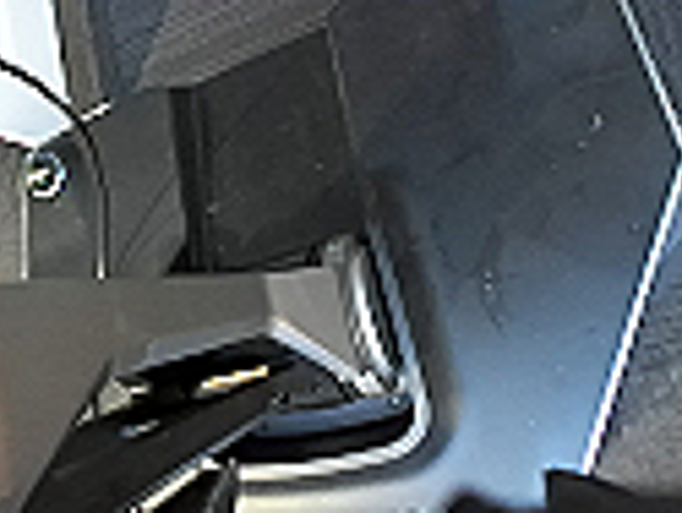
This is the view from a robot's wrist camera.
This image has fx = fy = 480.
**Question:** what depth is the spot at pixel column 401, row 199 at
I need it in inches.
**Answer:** Looks like 16.3 in.

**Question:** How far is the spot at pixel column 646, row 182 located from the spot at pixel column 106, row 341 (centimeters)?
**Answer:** Estimated: 37.5 cm.

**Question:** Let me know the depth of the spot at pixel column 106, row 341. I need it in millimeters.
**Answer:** 136 mm, roughly.

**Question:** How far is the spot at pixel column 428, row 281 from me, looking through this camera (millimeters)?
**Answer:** Estimated at 397 mm.

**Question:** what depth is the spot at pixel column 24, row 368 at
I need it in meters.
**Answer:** About 0.111 m from the camera.

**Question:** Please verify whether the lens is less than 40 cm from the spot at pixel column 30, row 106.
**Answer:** No.

